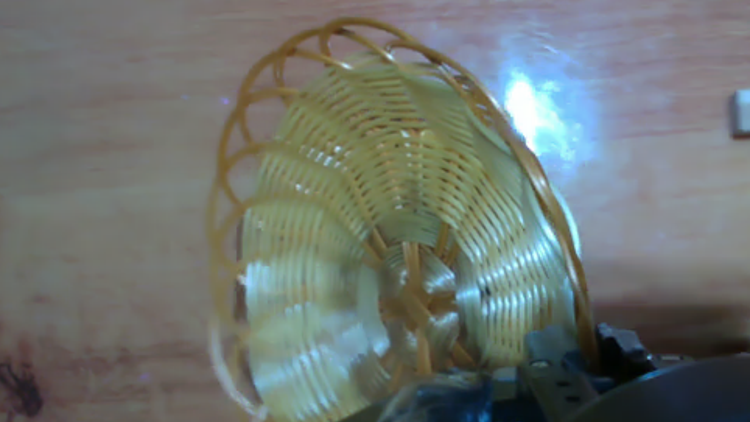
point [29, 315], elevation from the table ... 0 millimetres
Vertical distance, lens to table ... 346 millimetres
